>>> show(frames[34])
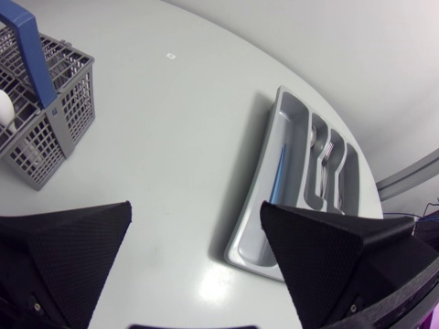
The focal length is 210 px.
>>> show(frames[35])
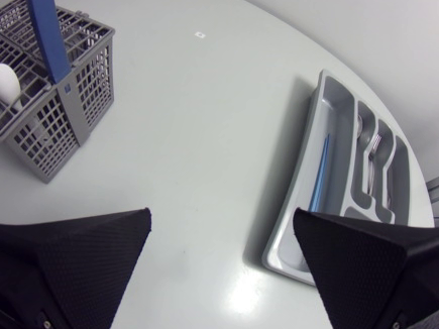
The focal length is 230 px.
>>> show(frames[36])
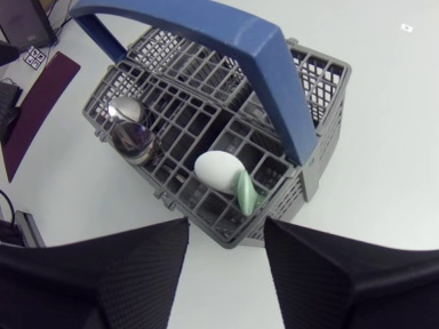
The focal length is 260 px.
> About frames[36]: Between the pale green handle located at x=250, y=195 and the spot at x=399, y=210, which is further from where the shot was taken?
The spot at x=399, y=210
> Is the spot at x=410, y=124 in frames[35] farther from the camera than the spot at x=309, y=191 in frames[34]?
Yep
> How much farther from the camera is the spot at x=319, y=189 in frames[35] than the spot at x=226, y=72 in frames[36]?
13.3 centimeters
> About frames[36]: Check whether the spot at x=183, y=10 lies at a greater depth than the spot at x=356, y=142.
Nope
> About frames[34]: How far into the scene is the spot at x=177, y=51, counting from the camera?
41.1 centimeters
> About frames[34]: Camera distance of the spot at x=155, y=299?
21.5 centimeters
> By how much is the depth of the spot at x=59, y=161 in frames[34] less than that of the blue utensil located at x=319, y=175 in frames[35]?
12.6 centimeters
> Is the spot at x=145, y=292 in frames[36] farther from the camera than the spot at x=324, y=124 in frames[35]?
Nope
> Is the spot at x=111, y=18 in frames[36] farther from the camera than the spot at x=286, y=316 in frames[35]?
Yep
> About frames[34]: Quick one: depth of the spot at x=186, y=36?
45.0 centimeters
